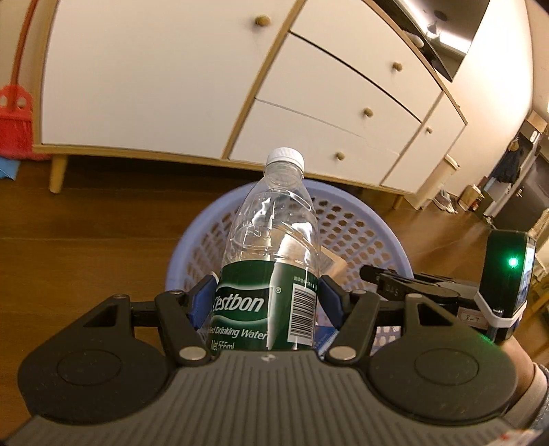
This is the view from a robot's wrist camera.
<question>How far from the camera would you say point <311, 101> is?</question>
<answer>19.1 in</answer>
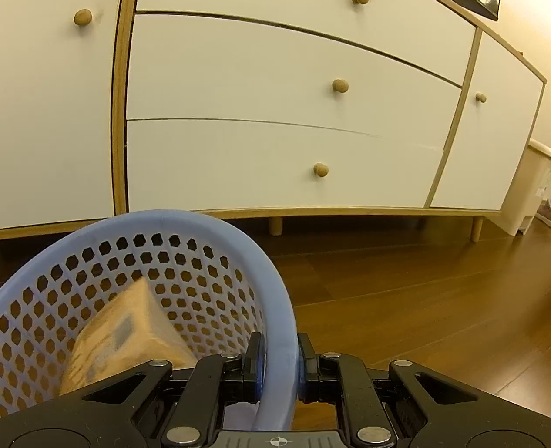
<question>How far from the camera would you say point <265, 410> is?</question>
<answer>3.3 in</answer>
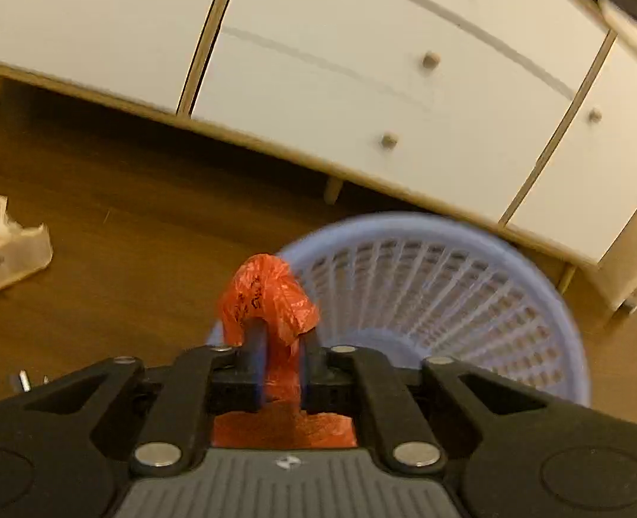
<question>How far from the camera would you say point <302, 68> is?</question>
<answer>22.8 in</answer>
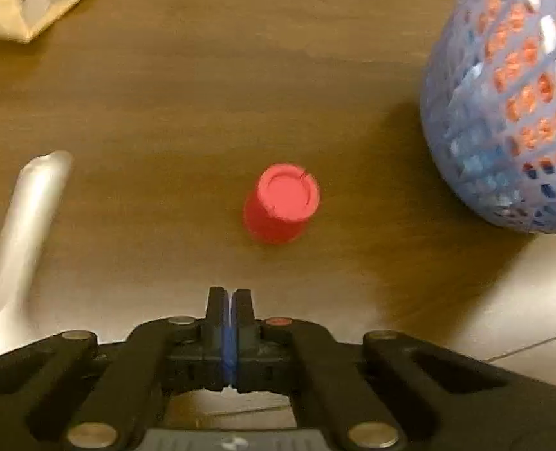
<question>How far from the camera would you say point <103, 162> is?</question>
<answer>9.4 in</answer>
